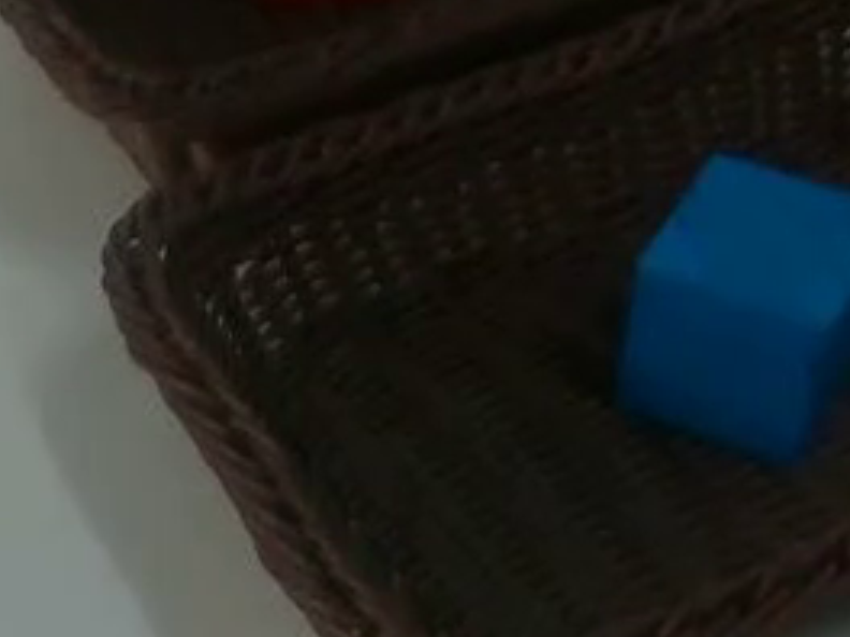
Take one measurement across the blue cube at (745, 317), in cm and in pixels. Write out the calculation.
Real span ≈ 6.8 cm
Opposite edges: (706, 436), (792, 177)
Span in pixels = √((792 - 706)² + (436 - 177)²) = 273 px
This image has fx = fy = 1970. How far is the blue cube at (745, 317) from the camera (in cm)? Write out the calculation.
Distance = focal length · real span / span in pixels = 1970 · 6.8 / 273 = 49.1 cm
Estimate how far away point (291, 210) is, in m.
0.526
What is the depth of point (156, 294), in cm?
48.7
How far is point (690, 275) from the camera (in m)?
0.481
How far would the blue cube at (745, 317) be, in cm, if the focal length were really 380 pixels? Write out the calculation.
Distance = focal length · real span / span in pixels = 380 · 6.8 / 273 = 9.5 cm
